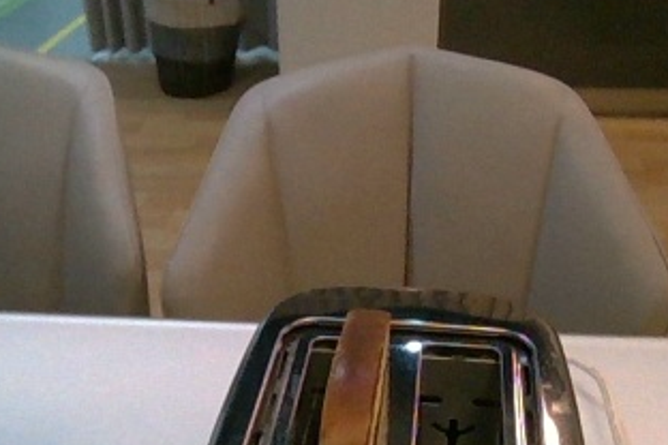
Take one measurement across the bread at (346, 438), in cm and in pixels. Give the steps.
True span ≈ 2.1 cm
Edge pixels: (320, 434), (375, 443)
Span in pixels = √((375 - 320)² + (443 - 434)²) = 56 px
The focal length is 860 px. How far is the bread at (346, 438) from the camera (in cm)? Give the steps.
Depth = focal length · true span / span in pixels = 860 · 2.1 / 56 = 32.2 cm
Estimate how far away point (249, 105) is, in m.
0.871
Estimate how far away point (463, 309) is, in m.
0.437
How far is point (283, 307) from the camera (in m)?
0.449
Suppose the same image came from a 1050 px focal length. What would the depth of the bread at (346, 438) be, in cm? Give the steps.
Depth = focal length · true span / span in pixels = 1050 · 2.1 / 56 = 39.4 cm
